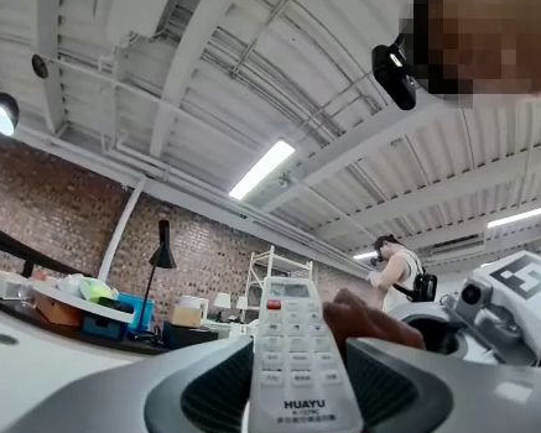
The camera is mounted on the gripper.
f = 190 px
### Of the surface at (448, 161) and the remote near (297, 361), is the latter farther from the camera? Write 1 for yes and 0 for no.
0

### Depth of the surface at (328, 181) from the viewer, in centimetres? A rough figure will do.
292

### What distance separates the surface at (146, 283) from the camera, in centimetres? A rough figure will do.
233

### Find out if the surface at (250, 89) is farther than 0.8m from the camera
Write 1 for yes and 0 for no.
1

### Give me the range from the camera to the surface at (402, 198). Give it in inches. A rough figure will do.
108

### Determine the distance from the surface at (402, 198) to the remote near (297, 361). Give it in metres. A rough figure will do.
3.49

